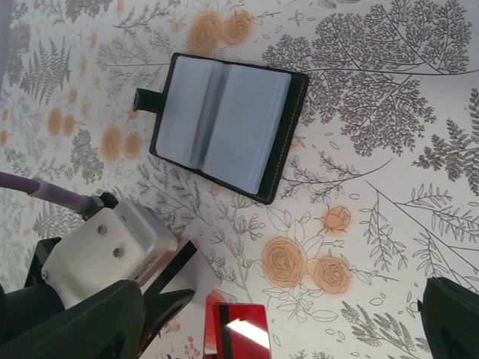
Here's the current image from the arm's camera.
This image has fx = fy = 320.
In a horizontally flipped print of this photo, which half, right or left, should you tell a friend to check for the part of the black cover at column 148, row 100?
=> right
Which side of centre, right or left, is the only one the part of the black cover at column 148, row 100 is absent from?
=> right
